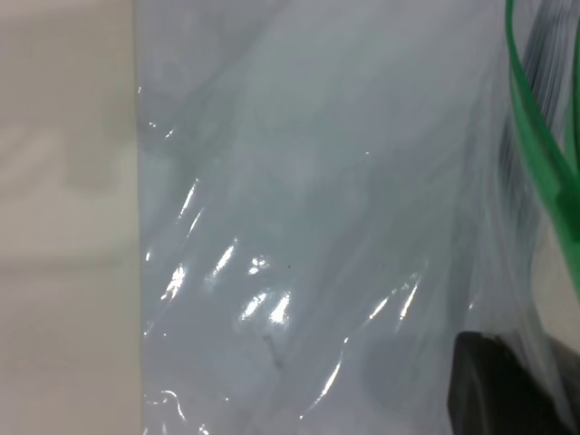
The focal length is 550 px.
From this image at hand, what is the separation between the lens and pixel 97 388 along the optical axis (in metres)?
0.237

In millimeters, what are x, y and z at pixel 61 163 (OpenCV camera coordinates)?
(-108, -28, 268)

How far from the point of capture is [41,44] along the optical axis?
0.289 metres

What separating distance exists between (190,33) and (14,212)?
121mm

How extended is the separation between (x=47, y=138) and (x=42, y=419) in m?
0.131

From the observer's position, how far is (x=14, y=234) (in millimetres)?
261

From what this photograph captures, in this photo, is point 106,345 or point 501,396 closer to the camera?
point 501,396

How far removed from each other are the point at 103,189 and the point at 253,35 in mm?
102

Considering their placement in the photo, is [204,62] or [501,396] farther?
[204,62]

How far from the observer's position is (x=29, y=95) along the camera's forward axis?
0.282 m

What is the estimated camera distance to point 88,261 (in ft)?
0.827

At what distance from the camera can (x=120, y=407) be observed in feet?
0.762

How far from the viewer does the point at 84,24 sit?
0.289 m

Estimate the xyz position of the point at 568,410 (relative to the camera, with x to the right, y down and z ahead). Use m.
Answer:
(0.055, 0.037, 0.108)

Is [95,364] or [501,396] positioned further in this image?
[95,364]

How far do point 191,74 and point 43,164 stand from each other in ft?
0.275

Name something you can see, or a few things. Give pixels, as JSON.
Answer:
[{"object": "zipper", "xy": [539, 154]}]

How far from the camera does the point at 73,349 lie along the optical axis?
24.2cm
